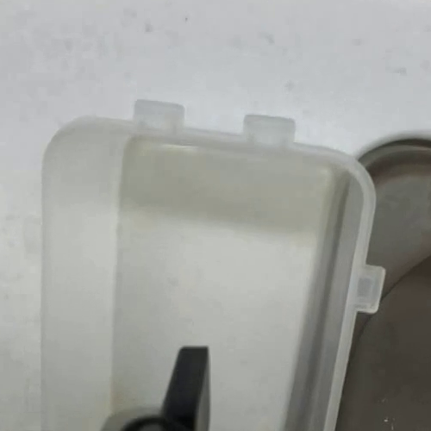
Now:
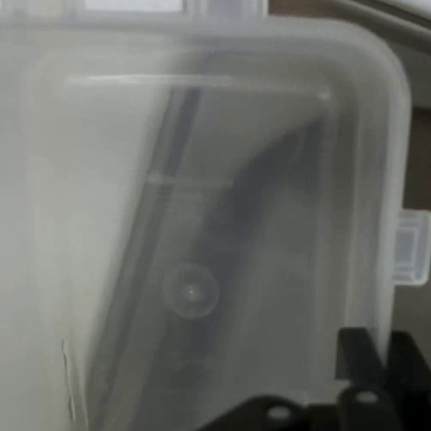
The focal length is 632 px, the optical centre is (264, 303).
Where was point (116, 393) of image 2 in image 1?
out of view
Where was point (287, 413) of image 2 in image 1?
on the gripper
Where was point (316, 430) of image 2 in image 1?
on the gripper
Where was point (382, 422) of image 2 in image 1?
on the gripper
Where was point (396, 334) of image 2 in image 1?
on the gripper
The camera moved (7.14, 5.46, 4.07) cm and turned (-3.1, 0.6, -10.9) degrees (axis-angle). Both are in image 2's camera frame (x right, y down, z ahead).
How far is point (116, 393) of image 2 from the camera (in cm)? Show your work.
Same point in image 1: out of view, so can't triangulate
Depth: about 26.0 cm
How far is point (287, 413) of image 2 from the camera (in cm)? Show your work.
Same point in image 1: it moves with the camera, so can't triangulate
Depth: about 12.0 cm
